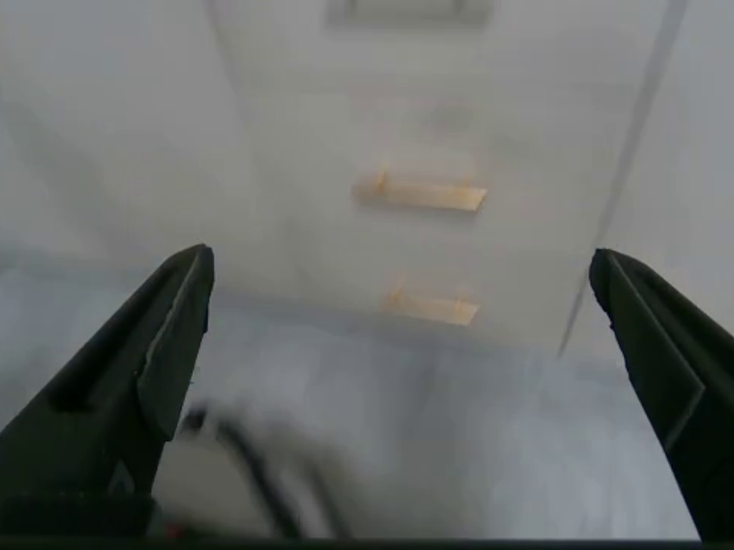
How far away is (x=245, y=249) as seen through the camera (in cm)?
87.2

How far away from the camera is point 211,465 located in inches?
31.49

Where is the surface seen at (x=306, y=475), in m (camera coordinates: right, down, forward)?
(-0.093, 0.310, 0.772)

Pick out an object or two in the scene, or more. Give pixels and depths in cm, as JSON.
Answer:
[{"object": "drawers", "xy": [464, 252], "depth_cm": 69.6}]

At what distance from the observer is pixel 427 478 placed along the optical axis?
2.430ft

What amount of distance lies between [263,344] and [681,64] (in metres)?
0.739

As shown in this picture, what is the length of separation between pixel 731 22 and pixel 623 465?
0.595m

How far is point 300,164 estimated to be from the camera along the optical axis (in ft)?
2.123

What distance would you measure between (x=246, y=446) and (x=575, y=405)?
1.729ft

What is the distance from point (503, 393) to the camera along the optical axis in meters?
0.806

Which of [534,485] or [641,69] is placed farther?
[534,485]

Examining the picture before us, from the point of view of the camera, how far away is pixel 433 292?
2.631ft

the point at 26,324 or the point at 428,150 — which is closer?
the point at 428,150

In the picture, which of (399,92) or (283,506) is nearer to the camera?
(399,92)

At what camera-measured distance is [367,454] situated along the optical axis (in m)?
0.775

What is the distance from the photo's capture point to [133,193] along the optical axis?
0.825m

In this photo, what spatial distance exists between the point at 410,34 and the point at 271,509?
2.198 feet

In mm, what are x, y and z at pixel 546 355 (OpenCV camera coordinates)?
(301, 134, 835)
